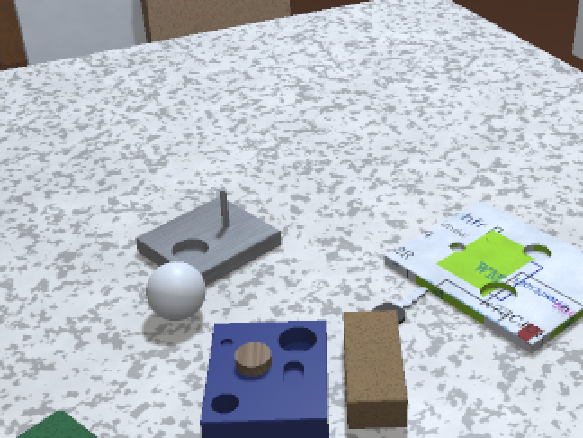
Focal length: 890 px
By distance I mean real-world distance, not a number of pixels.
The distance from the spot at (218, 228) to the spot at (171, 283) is 11.1 centimeters.
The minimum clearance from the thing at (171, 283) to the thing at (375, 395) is 10.4 centimeters.
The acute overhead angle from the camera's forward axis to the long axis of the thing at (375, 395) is 3°.
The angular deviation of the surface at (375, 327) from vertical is 90°.
